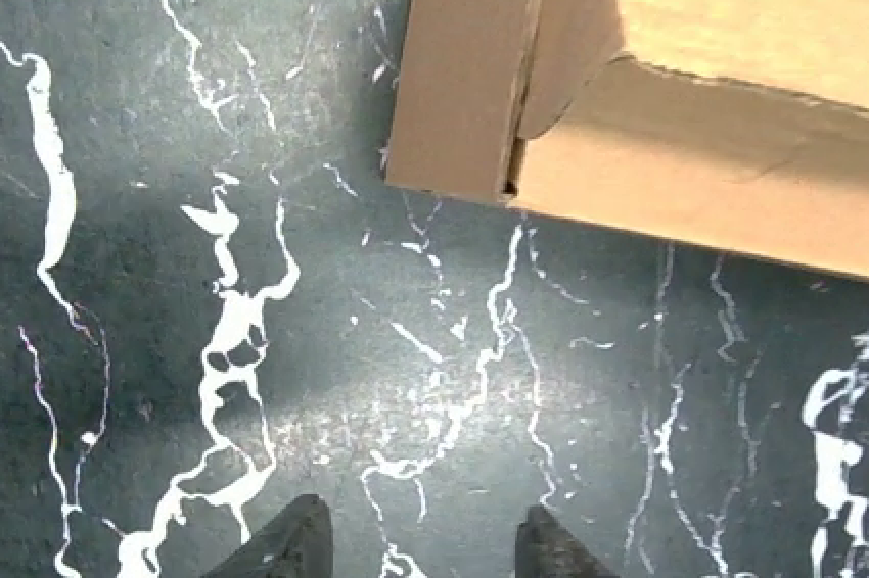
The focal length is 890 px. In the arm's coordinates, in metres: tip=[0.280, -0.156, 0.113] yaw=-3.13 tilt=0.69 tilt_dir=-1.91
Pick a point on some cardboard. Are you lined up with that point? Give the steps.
Cardboard: at (802, 99)
Where the gripper would land, going straight down: (327, 399)
Gap right in the image ≈ 0.045 m
Gap up in the image ≈ 0.065 m
Image right, in the arm's axes = (cos(yaw), sin(yaw)) = (cos(-3.13), sin(-3.13)) = (-1.000, -0.012)
Image up, in the arm's axes = (-sin(yaw), cos(yaw)) = (0.012, -1.000)
Move = gap right * image right + gap up * image up = 0.045 * (-1.000, -0.012) + 0.065 * (0.012, -1.000) = (-0.044, -0.066) m
Target = tip + move = (0.280, -0.156) + (-0.044, -0.066) = (0.236, -0.222) m
Distance to move = sqrt((-0.044)^2 + (-0.066)^2) = 0.079 m
Lined up (within 0.02 m)? 0.079 >= 0.02, so no
